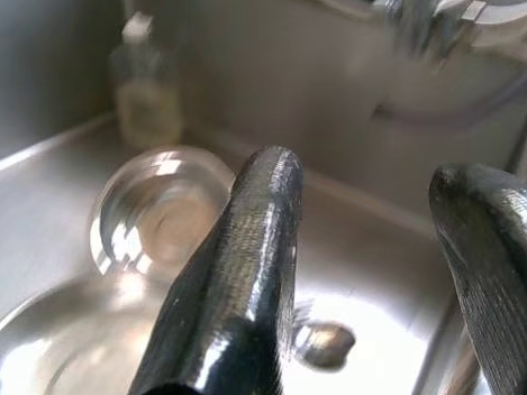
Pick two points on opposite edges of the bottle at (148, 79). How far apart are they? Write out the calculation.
True span ≈ 7.5 cm
Endpoints: (115, 84), (176, 76)
Span in the image = sqrt((176 - 115)^2 + (84 - 76)^2) = 62 px
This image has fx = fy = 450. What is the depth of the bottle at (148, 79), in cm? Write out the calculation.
Depth = focal length * true span / span in the image = 450 * 7.5 / 62 = 54.4 cm
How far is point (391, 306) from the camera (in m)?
0.438
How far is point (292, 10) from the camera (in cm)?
48.9
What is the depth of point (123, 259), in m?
0.442
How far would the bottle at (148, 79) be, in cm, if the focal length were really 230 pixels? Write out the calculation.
Depth = focal length * true span / span in the image = 230 * 7.5 / 62 = 27.8 cm
